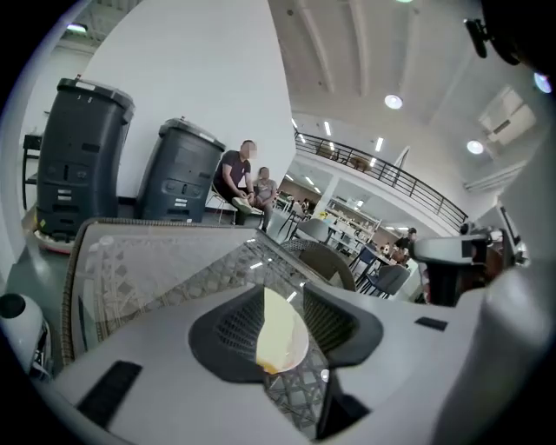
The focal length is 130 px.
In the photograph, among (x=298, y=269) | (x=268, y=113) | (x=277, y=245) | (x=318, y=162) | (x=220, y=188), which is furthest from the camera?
(x=318, y=162)

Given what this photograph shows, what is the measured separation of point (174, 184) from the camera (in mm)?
857

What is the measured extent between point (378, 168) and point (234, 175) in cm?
541.5

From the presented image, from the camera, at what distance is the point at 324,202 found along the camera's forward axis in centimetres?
483.7

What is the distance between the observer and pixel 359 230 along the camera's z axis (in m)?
4.299

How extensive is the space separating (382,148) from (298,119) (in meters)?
4.575

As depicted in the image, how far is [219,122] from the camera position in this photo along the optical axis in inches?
58.63

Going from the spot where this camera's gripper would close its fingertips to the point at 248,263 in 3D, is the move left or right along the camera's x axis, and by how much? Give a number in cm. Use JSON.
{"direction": "left", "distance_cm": 10.1}

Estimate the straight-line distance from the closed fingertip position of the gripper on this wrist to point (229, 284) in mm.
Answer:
222

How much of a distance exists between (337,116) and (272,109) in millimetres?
4493

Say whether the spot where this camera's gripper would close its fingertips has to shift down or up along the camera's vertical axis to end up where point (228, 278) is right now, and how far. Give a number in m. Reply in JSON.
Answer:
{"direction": "down", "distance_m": 0.080}

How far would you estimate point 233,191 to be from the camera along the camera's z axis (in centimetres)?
153.0

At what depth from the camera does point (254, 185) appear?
263.9 cm

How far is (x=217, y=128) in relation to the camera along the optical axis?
1.523 m

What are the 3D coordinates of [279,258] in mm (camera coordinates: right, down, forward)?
(0, 138, 492)

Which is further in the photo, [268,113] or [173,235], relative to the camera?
[268,113]

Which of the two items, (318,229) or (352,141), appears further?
(352,141)

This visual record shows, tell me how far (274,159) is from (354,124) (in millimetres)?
4438

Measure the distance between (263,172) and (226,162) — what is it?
119.1 cm

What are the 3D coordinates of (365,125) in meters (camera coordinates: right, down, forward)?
(3.521, -3.975, 4.105)

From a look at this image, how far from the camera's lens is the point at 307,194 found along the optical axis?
7217mm

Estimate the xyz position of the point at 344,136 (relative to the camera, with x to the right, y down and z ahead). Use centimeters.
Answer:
(338.9, -450.6, 573.3)

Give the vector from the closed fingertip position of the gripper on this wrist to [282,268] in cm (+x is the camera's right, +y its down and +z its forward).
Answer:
(0.4, 10.8, 33.0)

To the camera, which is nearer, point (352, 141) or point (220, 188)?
point (220, 188)

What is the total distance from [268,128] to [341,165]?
327.5cm

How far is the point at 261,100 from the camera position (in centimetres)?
171.7

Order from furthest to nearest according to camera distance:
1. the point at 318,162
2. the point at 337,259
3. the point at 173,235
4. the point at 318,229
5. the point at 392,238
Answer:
the point at 392,238, the point at 318,162, the point at 318,229, the point at 337,259, the point at 173,235
